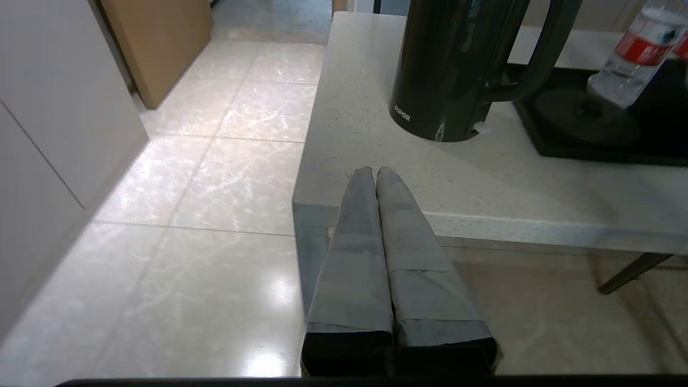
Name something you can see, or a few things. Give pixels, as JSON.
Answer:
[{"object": "tiled floor", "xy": [215, 178]}, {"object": "tall black kettle", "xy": [449, 65]}]

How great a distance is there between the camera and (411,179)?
1.389ft

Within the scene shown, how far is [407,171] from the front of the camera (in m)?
0.434

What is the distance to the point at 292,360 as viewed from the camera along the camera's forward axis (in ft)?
3.544

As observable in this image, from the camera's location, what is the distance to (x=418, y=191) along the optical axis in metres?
0.410
